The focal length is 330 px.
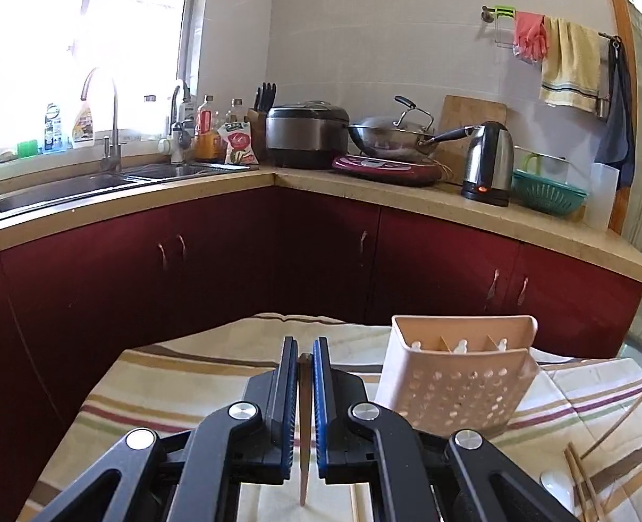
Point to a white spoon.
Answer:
(558,488)

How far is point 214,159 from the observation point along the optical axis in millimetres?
1172

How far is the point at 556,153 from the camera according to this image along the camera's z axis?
94.8 centimetres

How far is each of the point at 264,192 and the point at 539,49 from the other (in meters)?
1.101

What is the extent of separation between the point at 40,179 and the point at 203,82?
832 millimetres

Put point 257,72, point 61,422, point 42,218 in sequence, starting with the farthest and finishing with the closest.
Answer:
point 257,72
point 61,422
point 42,218

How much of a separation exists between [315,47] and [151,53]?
0.776m

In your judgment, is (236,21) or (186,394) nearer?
(186,394)

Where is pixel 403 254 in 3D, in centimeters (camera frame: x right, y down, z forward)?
(21.1, -1.6, 81.7)

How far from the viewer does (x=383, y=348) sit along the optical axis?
1.708 ft

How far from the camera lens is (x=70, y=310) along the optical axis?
513mm

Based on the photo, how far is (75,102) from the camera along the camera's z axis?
82.1cm

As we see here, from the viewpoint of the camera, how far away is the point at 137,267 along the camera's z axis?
0.641 m

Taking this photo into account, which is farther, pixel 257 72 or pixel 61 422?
pixel 257 72

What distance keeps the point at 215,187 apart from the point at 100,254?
33.6cm

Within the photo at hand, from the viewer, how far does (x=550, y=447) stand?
0.296 metres

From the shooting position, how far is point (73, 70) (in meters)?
0.805

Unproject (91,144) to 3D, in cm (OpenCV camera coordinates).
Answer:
(-84.2, -43.9, 93.4)
